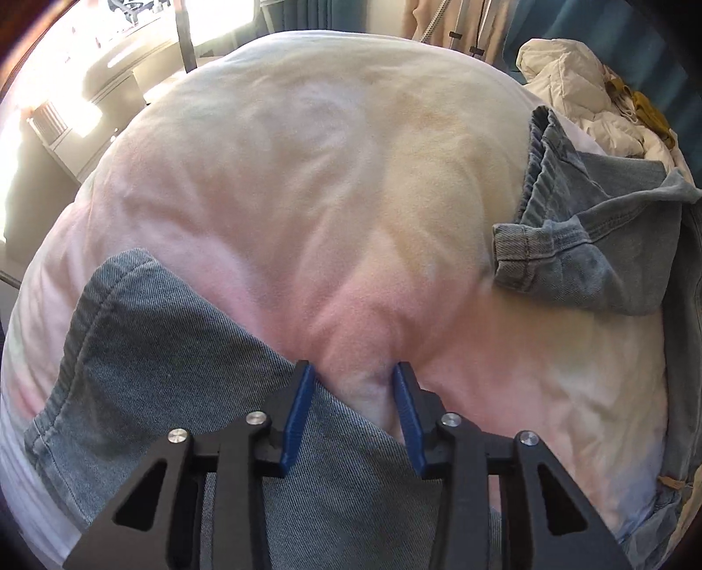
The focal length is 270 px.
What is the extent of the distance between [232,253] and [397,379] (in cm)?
10.2

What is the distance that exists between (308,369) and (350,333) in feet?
0.079

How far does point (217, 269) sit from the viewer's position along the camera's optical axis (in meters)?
0.127

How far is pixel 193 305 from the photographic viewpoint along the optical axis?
0.348 ft

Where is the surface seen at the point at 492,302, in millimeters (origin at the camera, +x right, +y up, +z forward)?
(73, -1, 126)

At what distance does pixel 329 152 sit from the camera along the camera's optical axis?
0.470 ft

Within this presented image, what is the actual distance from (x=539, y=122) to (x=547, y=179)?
2.63 inches

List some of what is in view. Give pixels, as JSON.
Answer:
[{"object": "desk", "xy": [66, 132]}]

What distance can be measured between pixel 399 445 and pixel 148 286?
0.135 m

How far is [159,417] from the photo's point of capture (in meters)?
0.095

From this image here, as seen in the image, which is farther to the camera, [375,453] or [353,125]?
[353,125]

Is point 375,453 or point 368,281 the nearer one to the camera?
point 375,453

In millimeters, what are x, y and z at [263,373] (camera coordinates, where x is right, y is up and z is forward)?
(-38, -32, 110)

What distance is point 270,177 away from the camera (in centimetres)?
13.9

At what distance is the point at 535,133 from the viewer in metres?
0.142

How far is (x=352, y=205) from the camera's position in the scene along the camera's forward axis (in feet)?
0.446

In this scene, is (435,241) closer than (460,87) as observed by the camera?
Yes

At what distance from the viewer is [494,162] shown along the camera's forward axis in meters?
0.136
